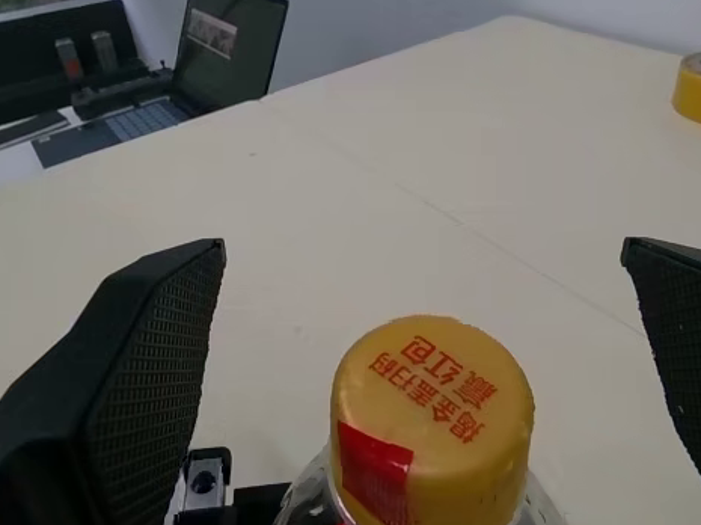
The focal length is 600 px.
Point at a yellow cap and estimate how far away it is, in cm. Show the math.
Pixel: (433, 408)
Opposite edges: (332, 435), (529, 435)
Size in the image = 529 - 332 = 197 px
Actual size: about 2.9 cm
Depth = focal length * actual size / size in the image = 600 * 2.9 / 197 = 8.8 cm
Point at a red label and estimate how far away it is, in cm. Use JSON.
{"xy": [376, 465], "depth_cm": 8.3}
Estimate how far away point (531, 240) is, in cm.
39.2
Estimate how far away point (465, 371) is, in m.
0.093
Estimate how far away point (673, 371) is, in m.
0.088
